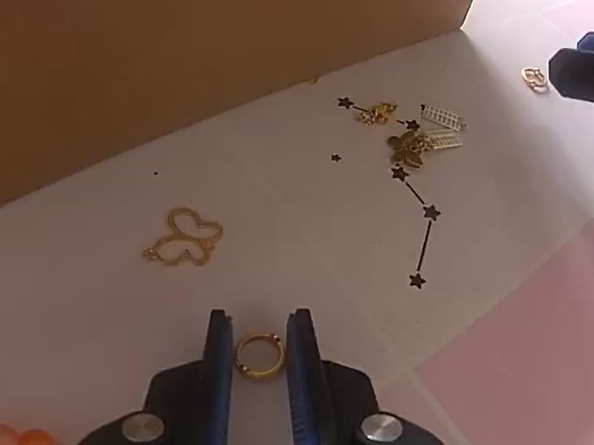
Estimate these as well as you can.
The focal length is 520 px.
If someone blew on the open cardboard box @ column 47, row 8 from the side facing the middle of the photo, which way would it drift in the image, left or right? -> Left.
Which direction of camera yaw, left or right, would take the gold butterfly outline charm farther from the middle of the image? -> Right.
